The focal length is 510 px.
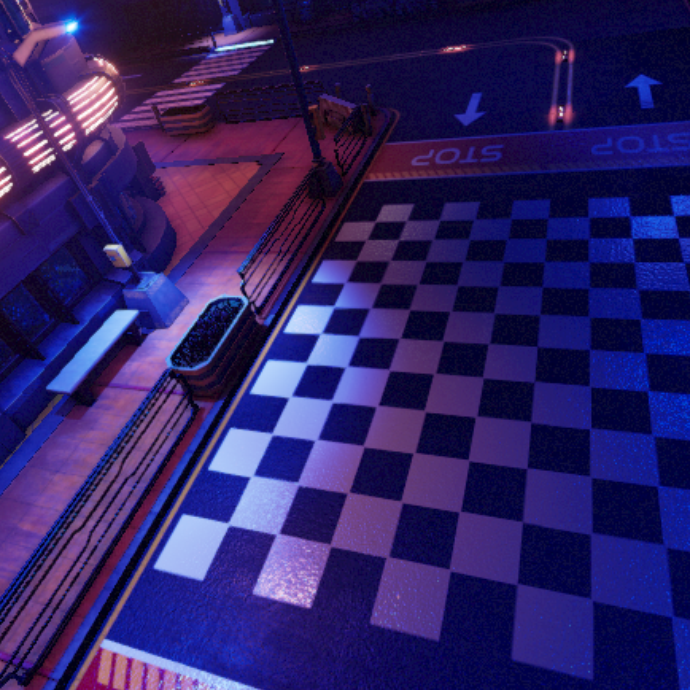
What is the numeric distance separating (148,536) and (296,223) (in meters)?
9.38

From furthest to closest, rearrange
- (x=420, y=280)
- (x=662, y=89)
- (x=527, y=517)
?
(x=662, y=89), (x=420, y=280), (x=527, y=517)

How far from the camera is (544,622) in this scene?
248 inches

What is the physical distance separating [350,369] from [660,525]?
5.86 m

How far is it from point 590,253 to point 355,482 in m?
7.46

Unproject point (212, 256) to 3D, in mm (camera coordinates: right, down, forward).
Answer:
(-3687, -2463, 14465)

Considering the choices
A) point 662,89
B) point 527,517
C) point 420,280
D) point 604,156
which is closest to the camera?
point 527,517

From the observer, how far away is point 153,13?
3841 centimetres

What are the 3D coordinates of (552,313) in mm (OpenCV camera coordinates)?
(4226, -626, 10178)

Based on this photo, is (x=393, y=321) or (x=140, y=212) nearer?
(x=393, y=321)

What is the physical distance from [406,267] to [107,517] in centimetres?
820

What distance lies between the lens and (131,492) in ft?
28.3

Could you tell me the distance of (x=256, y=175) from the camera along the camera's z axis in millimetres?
17782

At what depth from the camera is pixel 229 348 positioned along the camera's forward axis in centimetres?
1048

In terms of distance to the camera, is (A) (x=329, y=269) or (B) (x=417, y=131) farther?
(B) (x=417, y=131)

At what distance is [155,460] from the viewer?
9.50m

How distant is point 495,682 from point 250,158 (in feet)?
58.5

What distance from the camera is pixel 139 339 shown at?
478 inches

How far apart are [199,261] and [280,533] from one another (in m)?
8.83

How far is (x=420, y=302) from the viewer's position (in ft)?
37.2

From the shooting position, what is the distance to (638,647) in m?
5.88

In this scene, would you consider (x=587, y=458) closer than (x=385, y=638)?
No

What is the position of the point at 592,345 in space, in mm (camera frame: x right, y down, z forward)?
(4646, 17, 9357)
